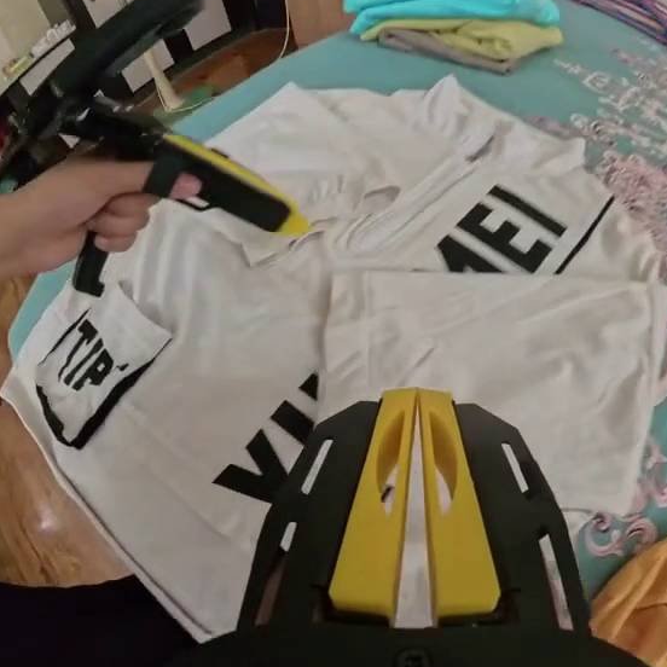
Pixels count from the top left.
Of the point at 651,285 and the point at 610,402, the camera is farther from the point at 651,285.
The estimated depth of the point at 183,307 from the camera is 30 cm.
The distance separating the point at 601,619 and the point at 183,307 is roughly 39 cm.
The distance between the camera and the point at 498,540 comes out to 6 cm.
